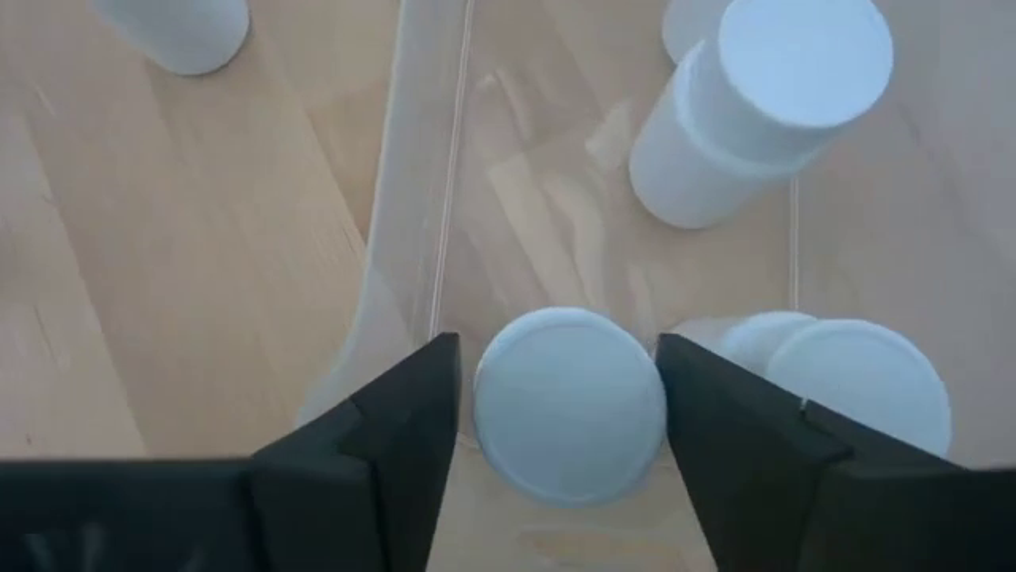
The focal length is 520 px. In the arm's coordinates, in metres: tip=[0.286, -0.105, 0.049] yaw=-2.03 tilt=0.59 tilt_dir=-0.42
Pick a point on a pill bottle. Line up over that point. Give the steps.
Pill bottle: at (567, 404)
Going straight down, the gripper lands at: (555, 374)
Error right in the image ≈ 0.001 m
Error up in the image ≈ -0.006 m
Image right, in the arm's axes = (cos(yaw), sin(yaw)) = (cos(-2.03), sin(-2.03)) = (-0.443, -0.896)
Image up, in the arm's axes = (-sin(yaw), cos(yaw)) = (0.896, -0.443)
Move = error right · image right + error up · image up = 0.001 · (-0.443, -0.896) + (-0.006) · (0.896, -0.443) = (-0.006, 0.002) m
Target = tip + move = (0.286, -0.105) + (-0.006, 0.002) = (0.280, -0.103) m
Distance to move = √((-0.006)² + 0.002²) = 0.006 m
Lined up already (within 0.02 m)? 0.006 < 0.02, so yes
